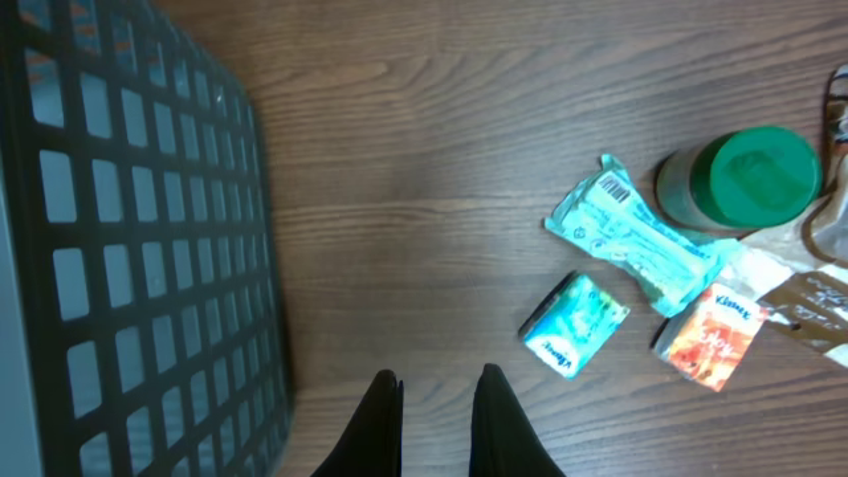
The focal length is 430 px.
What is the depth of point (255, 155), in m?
0.351
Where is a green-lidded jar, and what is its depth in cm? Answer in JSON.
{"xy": [740, 183], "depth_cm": 27.2}
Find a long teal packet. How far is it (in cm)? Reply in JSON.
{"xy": [602, 219], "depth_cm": 33.9}
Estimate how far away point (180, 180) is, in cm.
23.2
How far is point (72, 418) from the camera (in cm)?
14.5
